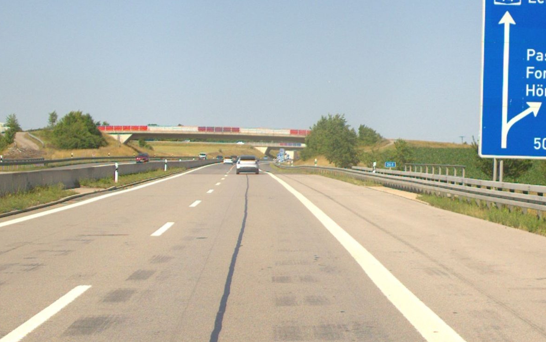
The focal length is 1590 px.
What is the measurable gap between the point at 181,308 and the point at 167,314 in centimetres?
80

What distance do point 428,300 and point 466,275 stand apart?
3.67 meters

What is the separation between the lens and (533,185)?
3862 centimetres

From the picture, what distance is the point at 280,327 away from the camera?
14452 mm

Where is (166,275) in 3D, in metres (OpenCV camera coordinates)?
(-1.37, 1.34, 20.41)

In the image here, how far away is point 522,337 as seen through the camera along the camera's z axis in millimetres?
13728

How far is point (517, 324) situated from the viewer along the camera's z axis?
14.8 m

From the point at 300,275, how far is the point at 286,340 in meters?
7.22

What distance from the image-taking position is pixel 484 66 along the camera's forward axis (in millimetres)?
49827

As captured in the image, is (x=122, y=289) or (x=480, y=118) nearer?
(x=122, y=289)

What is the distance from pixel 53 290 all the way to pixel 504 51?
33.4 metres

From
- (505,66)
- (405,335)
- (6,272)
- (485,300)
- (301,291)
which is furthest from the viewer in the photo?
(505,66)

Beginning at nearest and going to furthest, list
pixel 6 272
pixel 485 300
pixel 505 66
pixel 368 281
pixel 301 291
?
pixel 485 300 < pixel 301 291 < pixel 368 281 < pixel 6 272 < pixel 505 66

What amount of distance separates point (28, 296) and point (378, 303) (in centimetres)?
384

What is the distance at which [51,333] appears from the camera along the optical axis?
13.9 metres

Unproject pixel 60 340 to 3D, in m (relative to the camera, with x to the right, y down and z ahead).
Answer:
(-1.79, 1.42, 13.38)

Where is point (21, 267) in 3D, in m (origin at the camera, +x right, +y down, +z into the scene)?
(-3.48, 1.32, 21.96)

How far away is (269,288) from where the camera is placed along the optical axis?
740 inches

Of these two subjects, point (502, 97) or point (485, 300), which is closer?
point (485, 300)

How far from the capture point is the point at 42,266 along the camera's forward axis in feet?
72.8

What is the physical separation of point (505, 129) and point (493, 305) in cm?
3368

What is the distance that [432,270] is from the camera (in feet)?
71.1

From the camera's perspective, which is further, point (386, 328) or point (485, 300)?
point (485, 300)
